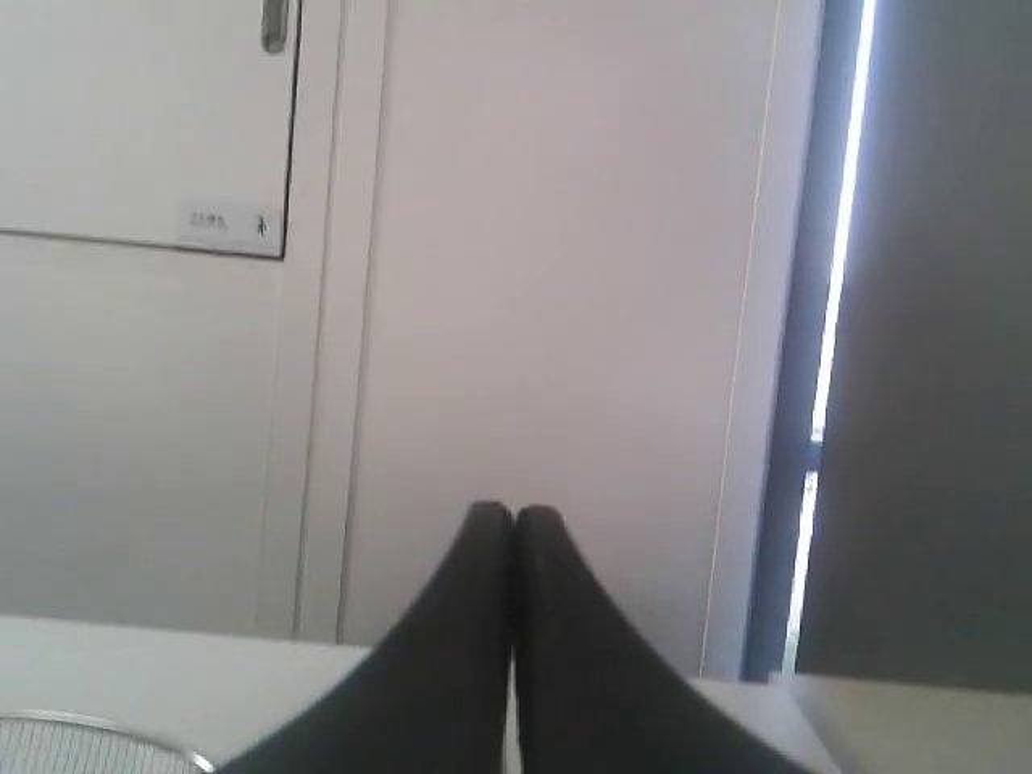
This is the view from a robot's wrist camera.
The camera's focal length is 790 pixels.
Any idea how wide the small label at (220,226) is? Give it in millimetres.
65 mm, roughly.
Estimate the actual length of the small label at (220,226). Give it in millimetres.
My estimate is 145 mm.
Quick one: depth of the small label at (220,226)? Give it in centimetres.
That's 111.1 cm.
